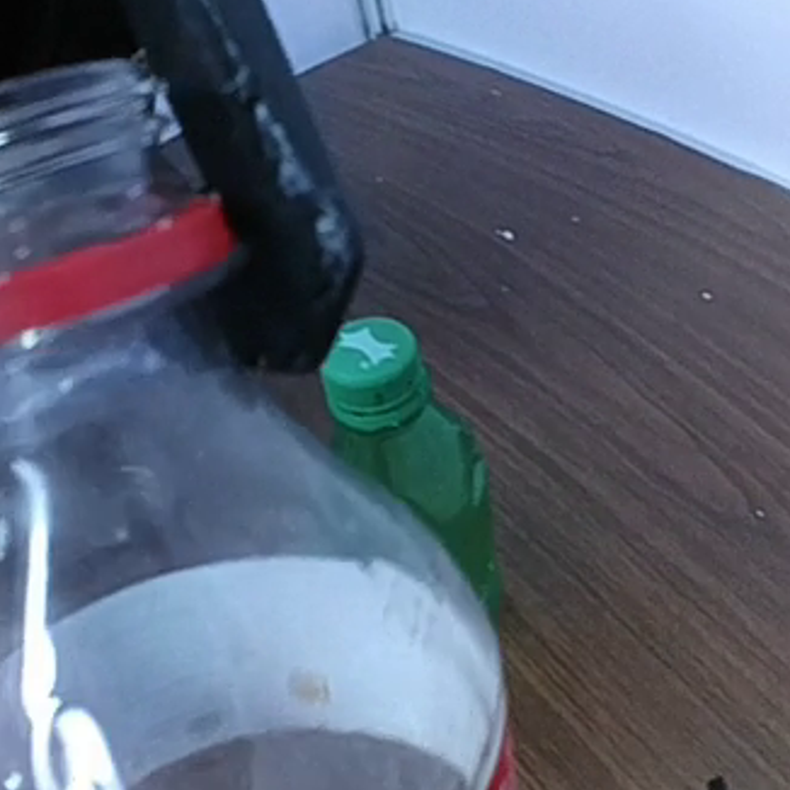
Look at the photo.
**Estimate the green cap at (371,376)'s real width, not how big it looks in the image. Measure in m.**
0.030 m

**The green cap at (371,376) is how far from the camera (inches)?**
9.2 in

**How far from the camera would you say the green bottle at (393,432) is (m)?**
0.247 m

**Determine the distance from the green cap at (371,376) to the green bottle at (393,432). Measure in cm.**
2.2 cm

